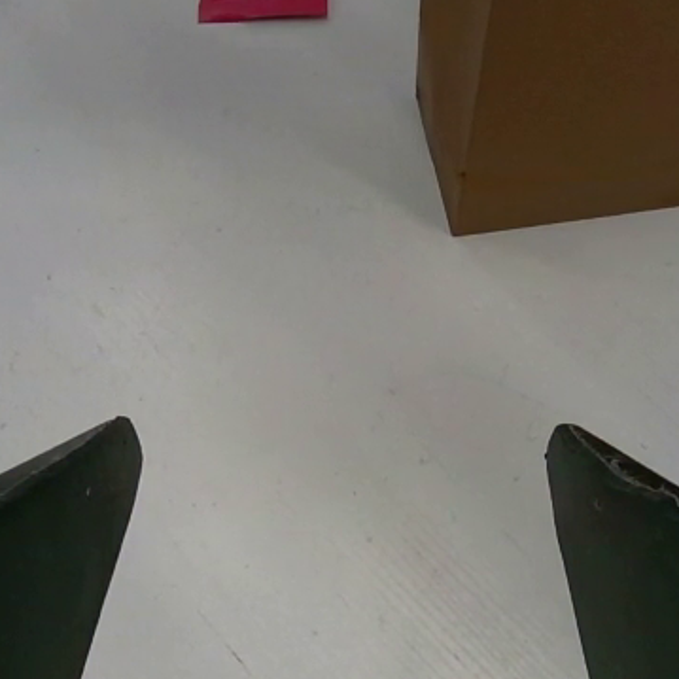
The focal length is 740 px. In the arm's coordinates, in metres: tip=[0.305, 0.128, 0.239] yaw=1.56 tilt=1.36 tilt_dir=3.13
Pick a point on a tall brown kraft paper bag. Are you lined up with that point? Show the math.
Tall brown kraft paper bag: at (630, 53)
Going straight down, the gripper lands at: (348, 610)
Gap right in the image ≈ 0.120 m
Gap up in the image ≈ 0.213 m
Image right, in the arm's axes = (cos(yaw), sin(yaw)) = (cos(1.56), sin(1.56)) = (0.011, 1.000)
Image up, in the arm's axes = (-sin(yaw), cos(yaw)) = (-1.000, 0.011)
Move = gap right × image right + gap up × image up = 0.120 × (0.011, 1.000) + 0.213 × (-1.000, 0.011) = (-0.212, 0.122) m
Goal = tip + move = (0.305, 0.128) + (-0.212, 0.122) = (0.093, 0.250) m
Length of the move = √((-0.212)² + 0.122²) = 0.245 m
Lined up (within 0.02 m)? 0.245 ≥ 0.02, so no
